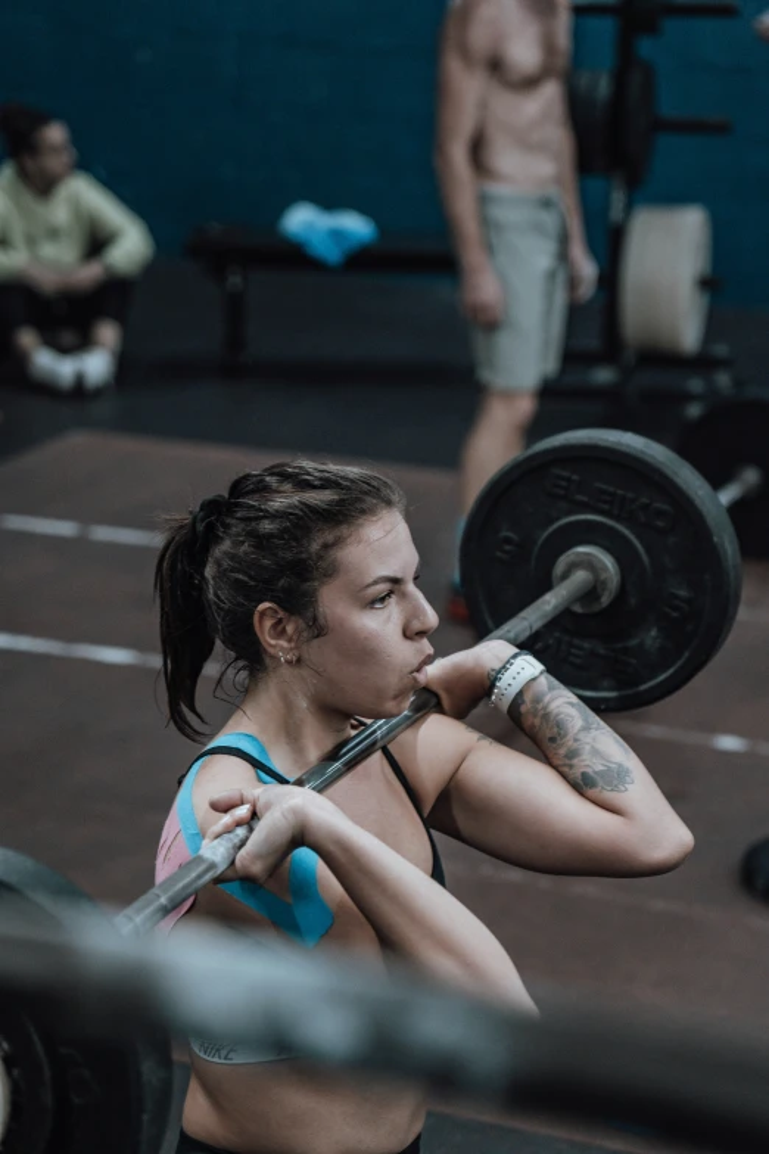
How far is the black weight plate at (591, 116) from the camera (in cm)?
539.5
